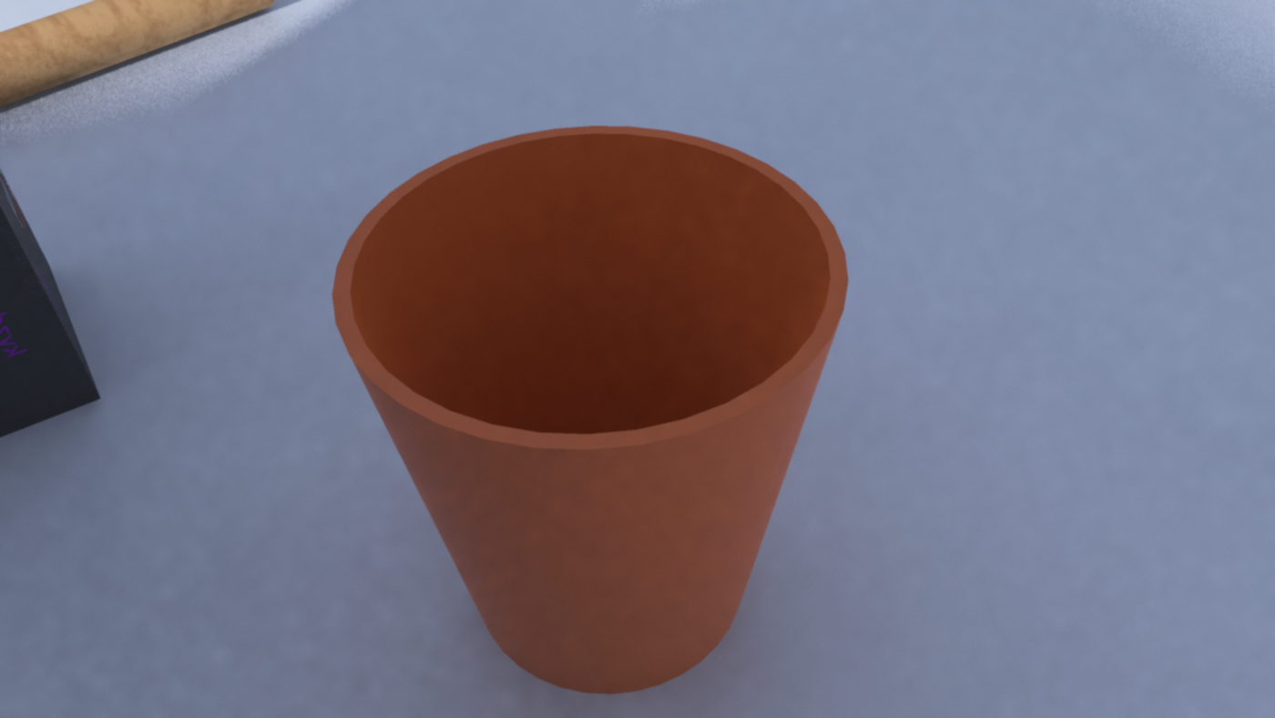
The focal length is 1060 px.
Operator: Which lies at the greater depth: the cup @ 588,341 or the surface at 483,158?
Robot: It would be the cup @ 588,341.
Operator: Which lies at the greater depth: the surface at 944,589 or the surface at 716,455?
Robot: It would be the surface at 944,589.
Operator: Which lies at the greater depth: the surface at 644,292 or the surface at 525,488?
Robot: It would be the surface at 644,292.
